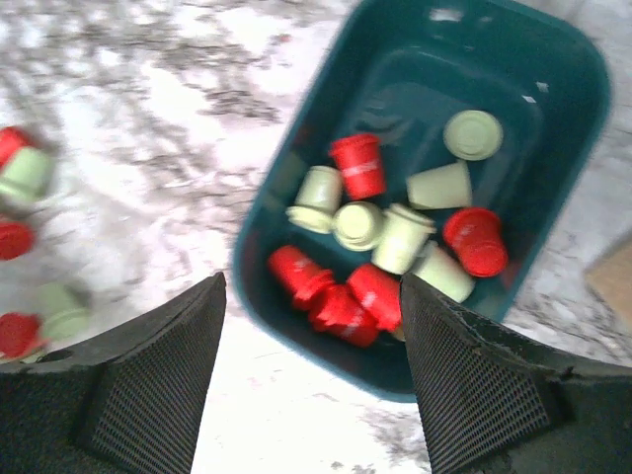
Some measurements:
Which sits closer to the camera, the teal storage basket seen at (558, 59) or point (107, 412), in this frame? Point (107, 412)
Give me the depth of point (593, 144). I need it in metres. Approx. 0.214 m
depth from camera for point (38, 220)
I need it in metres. Approx. 0.346 m
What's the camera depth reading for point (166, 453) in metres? Approx. 0.091 m
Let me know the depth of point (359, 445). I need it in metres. Approx. 0.293 m
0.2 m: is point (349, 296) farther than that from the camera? Yes
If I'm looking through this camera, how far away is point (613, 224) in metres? Approx. 0.270 m
